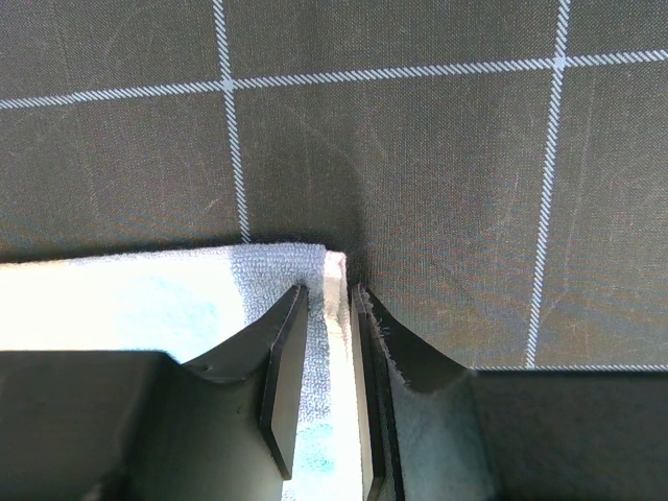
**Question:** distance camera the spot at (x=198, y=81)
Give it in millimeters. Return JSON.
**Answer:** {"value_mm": 134}

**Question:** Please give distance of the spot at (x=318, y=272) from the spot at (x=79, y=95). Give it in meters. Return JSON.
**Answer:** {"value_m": 0.102}

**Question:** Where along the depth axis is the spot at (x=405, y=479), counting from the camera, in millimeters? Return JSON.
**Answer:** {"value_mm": 62}

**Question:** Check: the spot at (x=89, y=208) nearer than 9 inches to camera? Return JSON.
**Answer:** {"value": true}

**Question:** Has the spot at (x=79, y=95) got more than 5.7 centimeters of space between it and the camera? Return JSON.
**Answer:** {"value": true}

